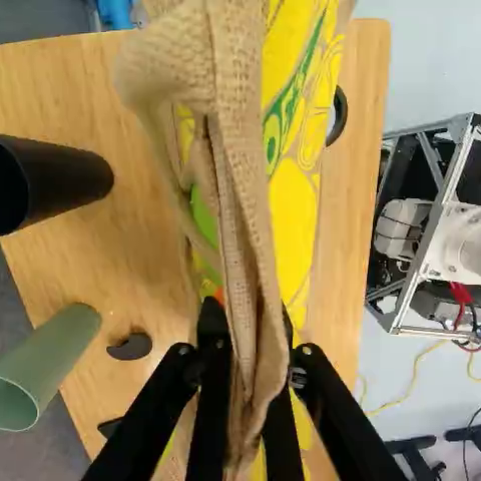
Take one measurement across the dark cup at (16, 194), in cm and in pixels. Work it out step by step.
Physical size ~ 8.5 cm
Edge pixels: (10, 231), (27, 139)
Size in the image = sqrt((27 - 10)**2 + (231 - 139)**2) = 94 px
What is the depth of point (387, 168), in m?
0.755
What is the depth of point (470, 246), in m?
0.537
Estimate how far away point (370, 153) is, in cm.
36.0
